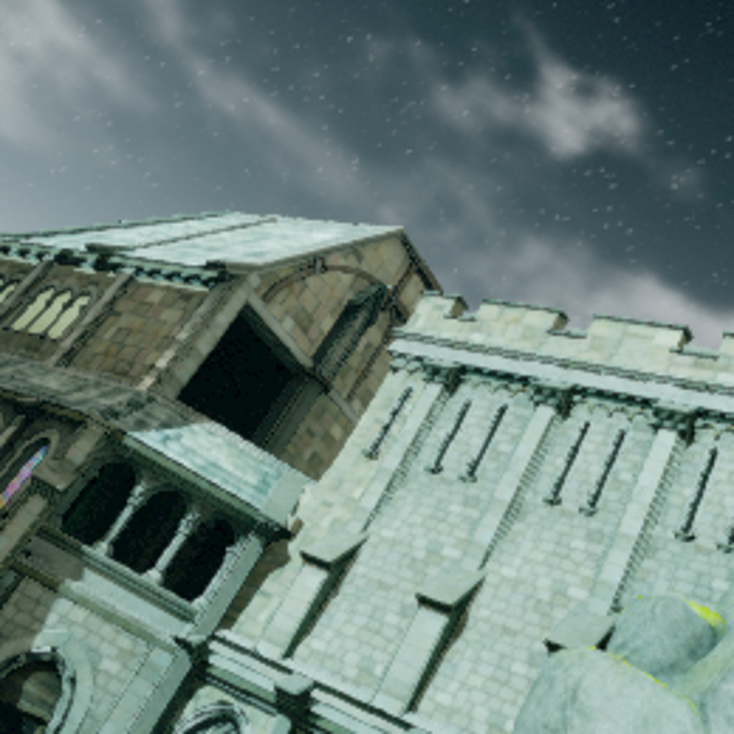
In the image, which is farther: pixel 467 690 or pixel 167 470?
pixel 167 470

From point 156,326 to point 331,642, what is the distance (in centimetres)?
1092

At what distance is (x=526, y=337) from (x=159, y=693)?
11.9 m

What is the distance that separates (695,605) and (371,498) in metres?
8.80

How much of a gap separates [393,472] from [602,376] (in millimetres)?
5701

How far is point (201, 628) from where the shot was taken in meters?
21.9

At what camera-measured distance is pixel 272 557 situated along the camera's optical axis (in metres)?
23.1

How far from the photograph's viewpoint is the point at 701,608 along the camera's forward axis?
639 inches

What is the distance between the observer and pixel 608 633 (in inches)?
689

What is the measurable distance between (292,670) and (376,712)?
2401 mm

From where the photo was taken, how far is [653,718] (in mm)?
14776

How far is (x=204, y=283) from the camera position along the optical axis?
89.0 ft

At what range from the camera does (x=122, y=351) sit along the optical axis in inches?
1063

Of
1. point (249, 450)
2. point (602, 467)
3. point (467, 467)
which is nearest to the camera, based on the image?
point (602, 467)

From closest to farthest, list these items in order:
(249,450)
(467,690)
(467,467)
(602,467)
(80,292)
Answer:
1. (467,690)
2. (602,467)
3. (467,467)
4. (249,450)
5. (80,292)

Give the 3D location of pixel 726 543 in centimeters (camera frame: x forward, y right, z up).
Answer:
(1779, 743, -362)

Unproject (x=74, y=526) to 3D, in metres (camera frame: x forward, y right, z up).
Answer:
(26.50, -7.61, -4.23)

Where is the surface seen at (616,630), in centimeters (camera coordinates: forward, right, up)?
(1747, 498, -516)

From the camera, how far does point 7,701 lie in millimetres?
21149

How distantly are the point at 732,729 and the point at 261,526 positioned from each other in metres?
11.9

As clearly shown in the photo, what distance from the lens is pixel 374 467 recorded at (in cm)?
2362

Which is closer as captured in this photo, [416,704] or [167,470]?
[416,704]

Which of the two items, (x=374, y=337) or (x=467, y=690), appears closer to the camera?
(x=467, y=690)
